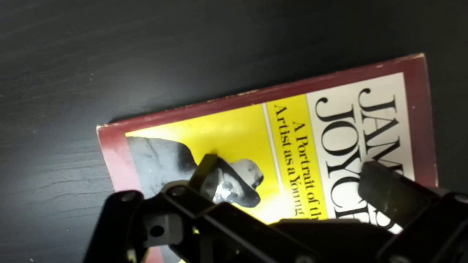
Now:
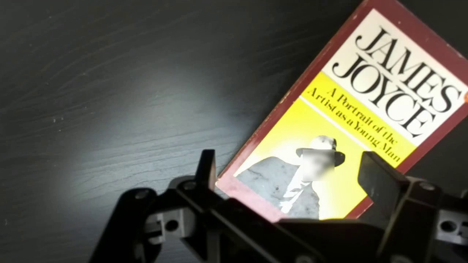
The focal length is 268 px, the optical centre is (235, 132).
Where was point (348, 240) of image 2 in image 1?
on the gripper
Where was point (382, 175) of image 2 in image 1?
on the gripper
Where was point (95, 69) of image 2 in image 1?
[13, 38]
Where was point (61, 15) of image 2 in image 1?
out of view
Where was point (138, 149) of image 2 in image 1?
[64, 151]
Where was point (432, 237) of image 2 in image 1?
on the gripper
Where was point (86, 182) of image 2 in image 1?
out of view
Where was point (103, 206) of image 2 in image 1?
[12, 224]
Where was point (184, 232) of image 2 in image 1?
on the gripper
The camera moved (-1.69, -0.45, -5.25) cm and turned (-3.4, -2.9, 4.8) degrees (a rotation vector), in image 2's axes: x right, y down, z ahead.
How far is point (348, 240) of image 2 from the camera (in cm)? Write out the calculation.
Same point in image 1: it moves with the camera, so can't triangulate
Depth ~ 8.7 cm
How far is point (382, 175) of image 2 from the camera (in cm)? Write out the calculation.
Same point in image 1: it moves with the camera, so can't triangulate
Depth ~ 13.5 cm
